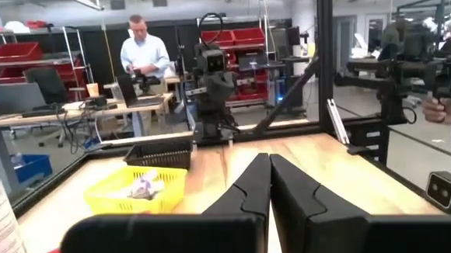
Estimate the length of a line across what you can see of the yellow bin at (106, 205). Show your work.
Physical size ≈ 16.6 cm
Edges: (88, 190), (184, 190)
Size in the image = 184 - 88 = 96 px
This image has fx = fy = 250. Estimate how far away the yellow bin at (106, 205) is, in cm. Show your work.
Distance = focal length * physical size / size in the image = 250 * 16.6 / 96 = 43.2 cm
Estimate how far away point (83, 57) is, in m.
3.937
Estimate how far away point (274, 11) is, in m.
4.269
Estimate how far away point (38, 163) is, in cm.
267.9
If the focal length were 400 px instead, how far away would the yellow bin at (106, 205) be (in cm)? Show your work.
Distance = focal length * physical size / size in the image = 400 * 16.6 / 96 = 69.2 cm
